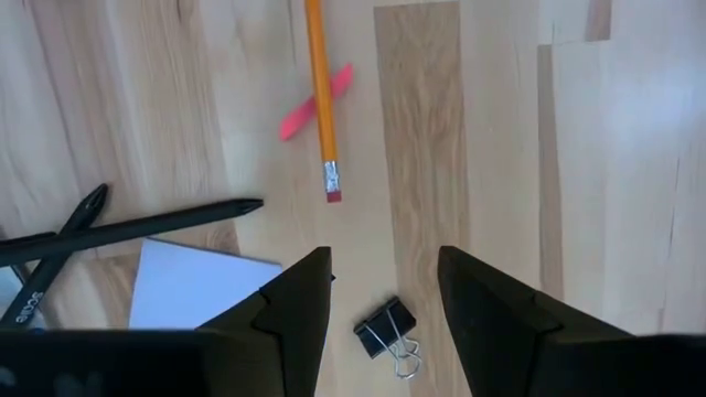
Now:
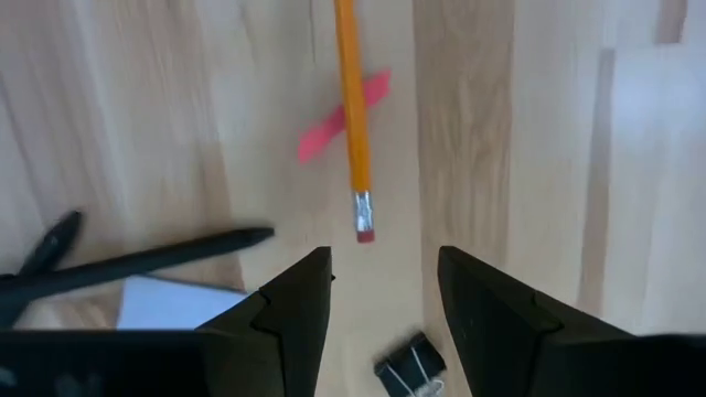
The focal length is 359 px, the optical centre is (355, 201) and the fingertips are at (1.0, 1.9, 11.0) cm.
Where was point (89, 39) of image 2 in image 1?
[120, 49]
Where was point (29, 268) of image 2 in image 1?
[67, 228]
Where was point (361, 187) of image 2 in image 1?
[329, 158]
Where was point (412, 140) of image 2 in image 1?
[377, 124]
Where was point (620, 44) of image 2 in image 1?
[555, 41]
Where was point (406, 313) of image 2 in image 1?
[381, 279]
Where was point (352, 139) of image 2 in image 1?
[321, 121]
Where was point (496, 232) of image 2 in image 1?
[458, 204]
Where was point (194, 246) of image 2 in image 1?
[198, 212]
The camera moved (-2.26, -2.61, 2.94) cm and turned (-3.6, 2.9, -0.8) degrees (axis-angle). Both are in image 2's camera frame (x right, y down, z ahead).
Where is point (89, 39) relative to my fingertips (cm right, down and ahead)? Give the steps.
In image 1: (120, 49)
Lens distortion: small
Corrected for the turn = (120, 49) rotated by (3.6, -2.9, 0.8) degrees = (88, 12)
Parallax in y = 12 - 39 = -27 px
Pixels from centre = 12 - 201 = -189 px
Depth = (focal length × move down - pixels from centre × move ahead) / parallax = (359 × (-2.61) - (-189) × 2.94) / (-27) = (-936.99 - (-555.66)) / (-27) = -381.33 / (-27) = 14.1 cm
Right of the camera ≈ -10.6 cm
Down from the camera ≈ -6.5 cm
From the fingertips = (right, down, depth) - fingertips = (-10.6, -6.5, 14.1) - (1.0, 1.9, 11.0) = (-11.6, -8.4, 3.1) cm
Between the fingers? no
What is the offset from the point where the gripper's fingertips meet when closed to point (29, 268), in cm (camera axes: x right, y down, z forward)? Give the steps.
In image 1: (67, 228)
Lens distortion: small
Corrected for the turn = (67, 228) rotated by (3.6, -2.9, 0.8) degrees = (36, 202)
Parallax in y = 202 - 268 = -66 px
Pixels from centre = 202 - 201 = 1 px
Depth = (focal length × move down - pixels from centre × move ahead) / parallax = (359 × (-2.61) - 1 × 2.94) / (-66) = (-936.99 - 2.94) / (-66) = -939.93 / (-66) = 14.2 cm
Right of the camera ≈ -13.1 cm
Down from the camera ≈ 2.7 cm
From the fingertips = (right, down, depth) - fingertips = (-13.1, 2.7, 14.2) - (1.0, 1.9, 11.0) = (-14.1, 0.8, 3.2) cm
Between the fingers? no
